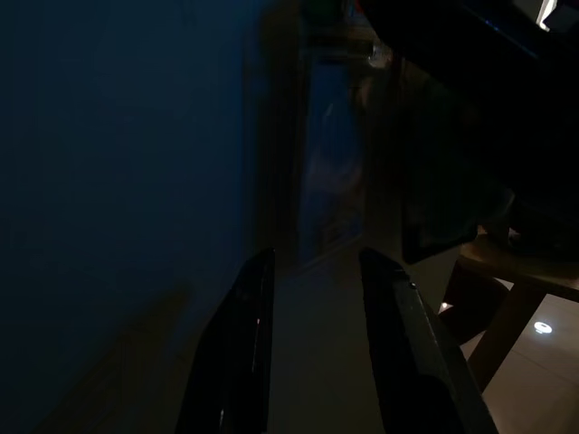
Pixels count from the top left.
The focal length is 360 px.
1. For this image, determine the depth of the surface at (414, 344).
Somewhere near 6.9 cm.
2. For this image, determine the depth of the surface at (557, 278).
Somewhere near 54.8 cm.
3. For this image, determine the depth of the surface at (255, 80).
Somewhere near 12.2 cm.
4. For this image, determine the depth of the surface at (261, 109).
Somewhere near 12.7 cm.
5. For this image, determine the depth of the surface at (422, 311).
Somewhere near 7.6 cm.
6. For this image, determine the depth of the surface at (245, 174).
Somewhere near 13.2 cm.
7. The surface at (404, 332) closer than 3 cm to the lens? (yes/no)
No.
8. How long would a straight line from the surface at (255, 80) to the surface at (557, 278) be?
The distance is about 60.9 cm.
